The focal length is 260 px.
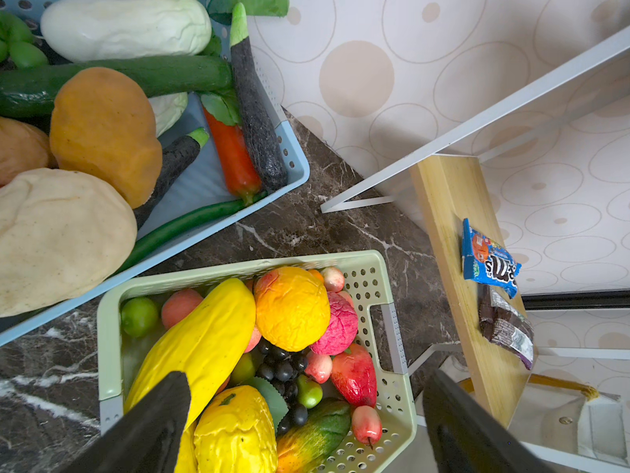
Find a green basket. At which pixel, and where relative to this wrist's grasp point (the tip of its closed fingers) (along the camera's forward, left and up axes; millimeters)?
(110, 327), offset (64, 122, -2)

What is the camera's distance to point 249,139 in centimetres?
27.5

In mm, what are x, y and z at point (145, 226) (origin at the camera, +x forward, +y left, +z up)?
(249, 165, 9)

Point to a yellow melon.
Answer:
(207, 340)

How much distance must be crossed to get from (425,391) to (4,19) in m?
0.33

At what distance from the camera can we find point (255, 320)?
0.23 meters

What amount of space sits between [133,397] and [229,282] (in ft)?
0.31

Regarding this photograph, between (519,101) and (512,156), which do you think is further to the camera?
(512,156)

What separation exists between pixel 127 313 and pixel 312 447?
21.2 centimetres

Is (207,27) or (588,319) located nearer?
(207,27)

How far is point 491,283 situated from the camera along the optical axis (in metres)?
0.31

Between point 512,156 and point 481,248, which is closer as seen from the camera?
point 481,248

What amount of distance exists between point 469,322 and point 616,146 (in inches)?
13.01

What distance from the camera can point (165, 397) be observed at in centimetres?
7.8

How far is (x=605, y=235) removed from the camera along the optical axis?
0.52 metres

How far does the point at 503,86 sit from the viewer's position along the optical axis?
0.35 metres

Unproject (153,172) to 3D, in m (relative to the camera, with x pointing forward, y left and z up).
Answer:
(0.194, 0.122, 0.045)

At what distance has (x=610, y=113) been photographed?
0.35 m

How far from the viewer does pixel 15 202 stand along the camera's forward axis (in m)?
0.12
